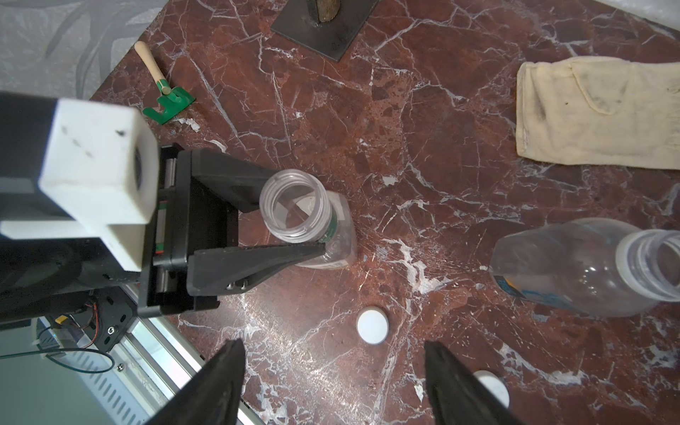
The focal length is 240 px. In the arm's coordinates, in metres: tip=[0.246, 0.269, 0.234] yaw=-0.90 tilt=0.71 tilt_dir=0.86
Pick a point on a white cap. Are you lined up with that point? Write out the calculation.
White cap: pixel (372, 321)
Going straight down, the gripper lands at: (361, 297)
Error right in the picture: about 0.014 m
Error up in the picture: about -0.025 m
Picture right, in the arm's axes = (cos(yaw), sin(yaw)) = (cos(-0.90), sin(-0.90)) = (0.622, -0.783)
Picture up, in the arm's axes = (-sin(yaw), cos(yaw)) = (0.783, 0.622)
Move = error right * picture right + error up * picture up = 0.014 * (0.622, -0.783) + (-0.025) * (0.783, 0.622) = (-0.011, -0.027) m
Goal = tip + move = (0.246, 0.269) + (-0.011, -0.027) = (0.235, 0.242) m
Distance to move = sqrt((-0.011)^2 + (-0.027)^2) = 0.029 m
Lined up (within 0.02 m)? 0.029 >= 0.02, so no
